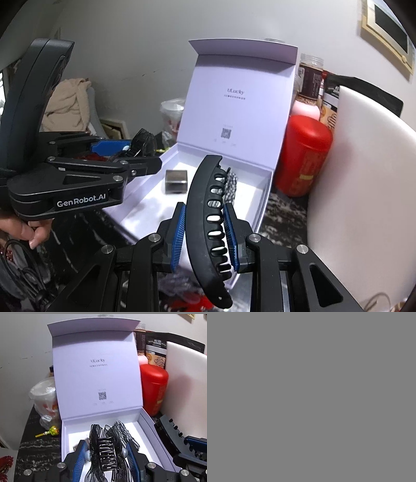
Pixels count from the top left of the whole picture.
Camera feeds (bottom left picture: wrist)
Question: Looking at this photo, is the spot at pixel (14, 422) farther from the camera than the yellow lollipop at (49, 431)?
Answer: Yep

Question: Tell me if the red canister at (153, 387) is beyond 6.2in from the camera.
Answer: Yep

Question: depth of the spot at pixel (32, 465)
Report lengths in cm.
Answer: 22cm

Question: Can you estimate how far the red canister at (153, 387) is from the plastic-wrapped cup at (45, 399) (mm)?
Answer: 285mm

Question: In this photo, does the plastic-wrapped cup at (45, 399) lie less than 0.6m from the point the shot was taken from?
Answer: Yep

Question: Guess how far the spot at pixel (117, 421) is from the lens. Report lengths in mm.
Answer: 300mm

